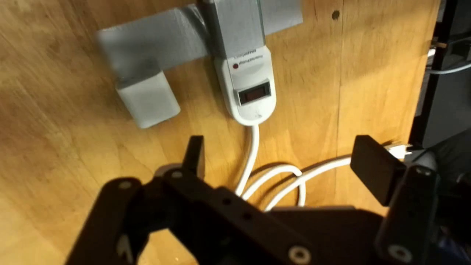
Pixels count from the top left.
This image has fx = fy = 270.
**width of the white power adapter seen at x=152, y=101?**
41 mm

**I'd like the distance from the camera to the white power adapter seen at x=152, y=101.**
233 mm

